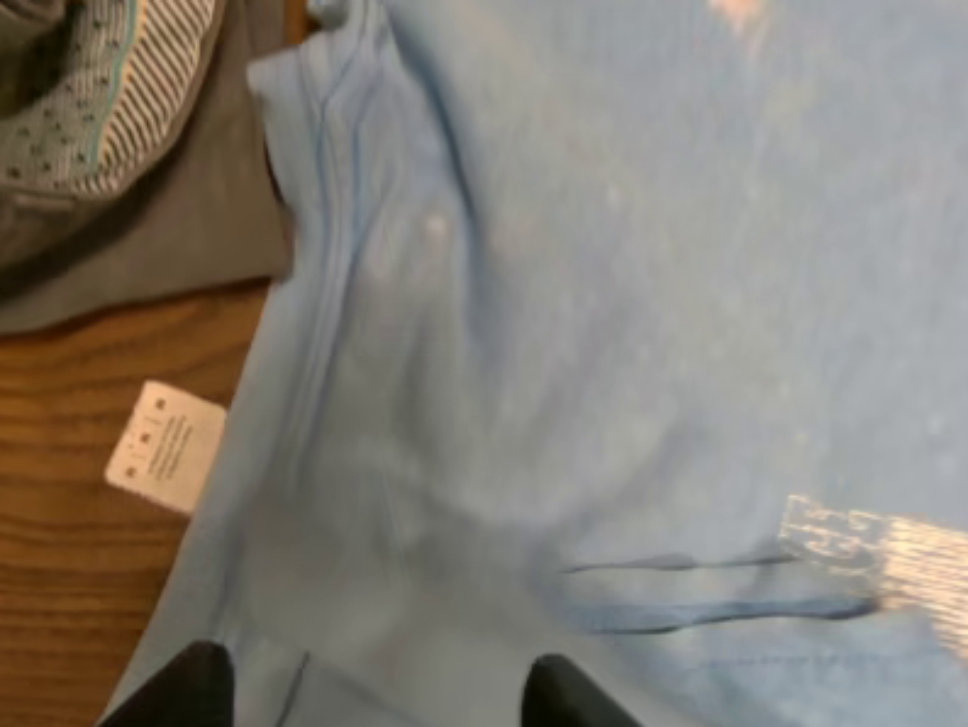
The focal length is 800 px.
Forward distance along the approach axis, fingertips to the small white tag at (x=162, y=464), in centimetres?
9.4

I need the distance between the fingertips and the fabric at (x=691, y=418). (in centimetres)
12.5

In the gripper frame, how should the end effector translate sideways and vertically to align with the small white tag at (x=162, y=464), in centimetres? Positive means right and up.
-5.3, -2.4

